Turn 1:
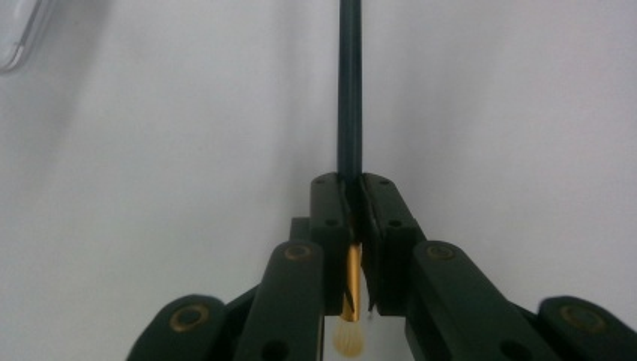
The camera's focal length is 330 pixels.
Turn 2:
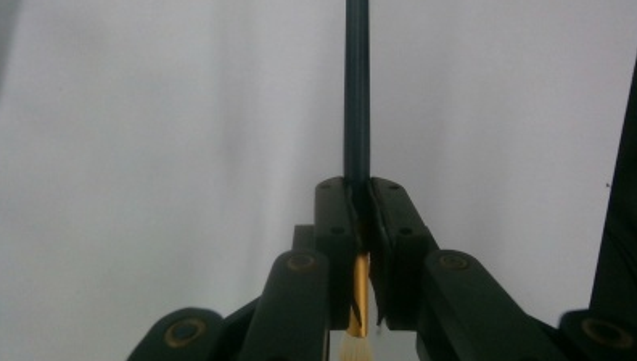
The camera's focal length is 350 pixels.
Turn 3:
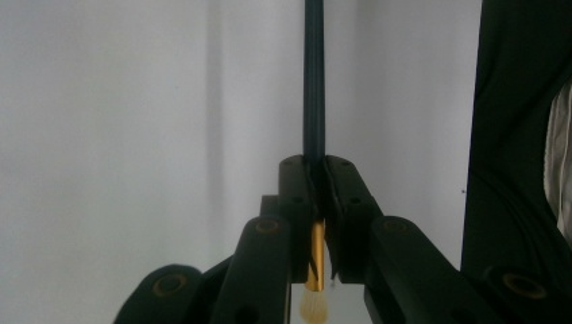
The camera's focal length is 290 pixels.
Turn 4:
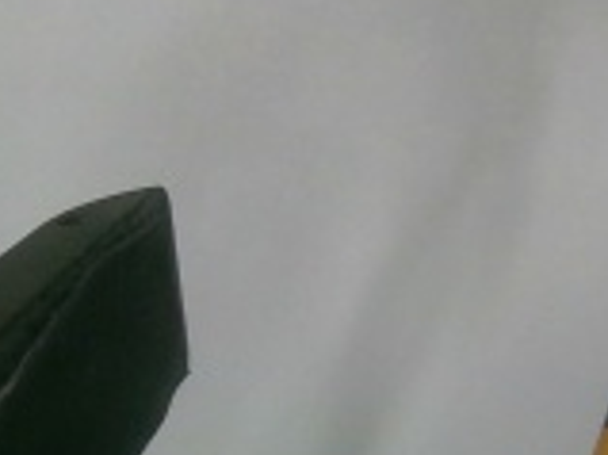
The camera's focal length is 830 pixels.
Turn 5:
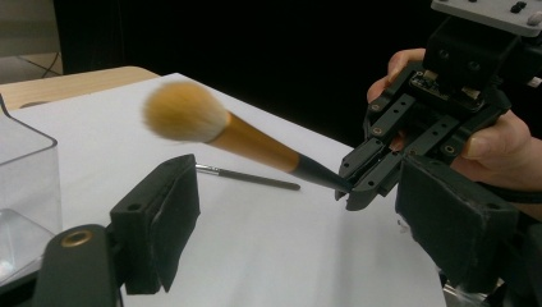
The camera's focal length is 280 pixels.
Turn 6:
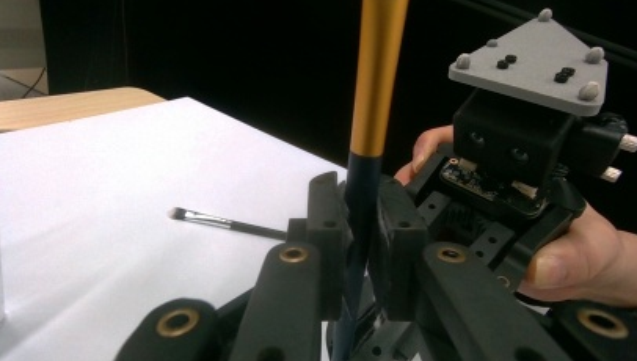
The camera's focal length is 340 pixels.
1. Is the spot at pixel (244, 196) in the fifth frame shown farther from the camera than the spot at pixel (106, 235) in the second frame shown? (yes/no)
yes
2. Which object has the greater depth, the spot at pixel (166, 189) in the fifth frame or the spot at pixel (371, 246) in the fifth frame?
spot at pixel (371, 246) in the fifth frame
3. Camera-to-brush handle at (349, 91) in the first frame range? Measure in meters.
0.087
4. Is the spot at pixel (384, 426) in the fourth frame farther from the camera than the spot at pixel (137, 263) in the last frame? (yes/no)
no
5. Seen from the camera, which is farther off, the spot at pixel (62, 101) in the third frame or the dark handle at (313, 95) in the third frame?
spot at pixel (62, 101) in the third frame
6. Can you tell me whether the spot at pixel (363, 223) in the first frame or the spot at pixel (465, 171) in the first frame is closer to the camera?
spot at pixel (363, 223) in the first frame
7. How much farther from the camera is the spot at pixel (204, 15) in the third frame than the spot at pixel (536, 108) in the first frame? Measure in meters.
0.021
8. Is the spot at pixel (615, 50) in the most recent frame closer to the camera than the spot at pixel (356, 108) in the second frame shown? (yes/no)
no
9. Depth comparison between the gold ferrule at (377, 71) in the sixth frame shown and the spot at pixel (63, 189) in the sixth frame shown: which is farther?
spot at pixel (63, 189) in the sixth frame shown
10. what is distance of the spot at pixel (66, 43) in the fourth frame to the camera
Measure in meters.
0.254
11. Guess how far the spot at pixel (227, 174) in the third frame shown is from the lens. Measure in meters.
0.164
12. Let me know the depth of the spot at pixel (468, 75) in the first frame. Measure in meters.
0.135
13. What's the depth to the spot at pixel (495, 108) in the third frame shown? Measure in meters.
0.284
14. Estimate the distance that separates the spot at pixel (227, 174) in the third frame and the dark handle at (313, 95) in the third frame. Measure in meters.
0.091
